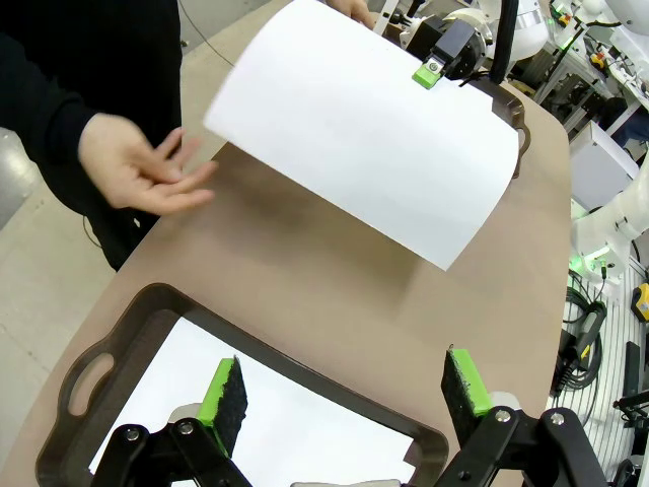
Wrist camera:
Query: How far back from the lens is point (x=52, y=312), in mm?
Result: 1091 millimetres
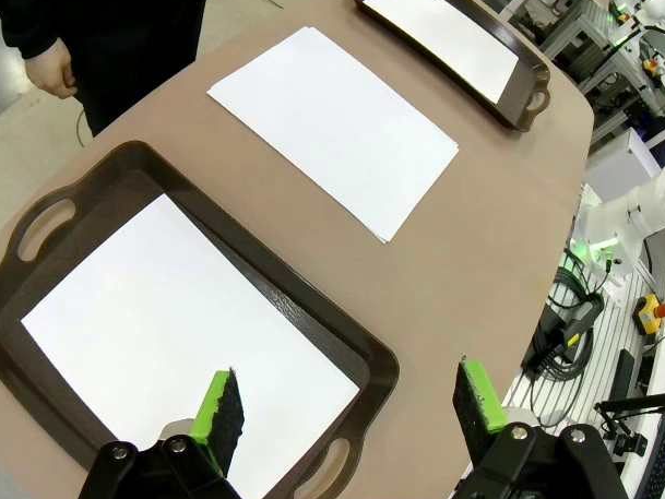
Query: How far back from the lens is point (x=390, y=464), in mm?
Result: 392 millimetres
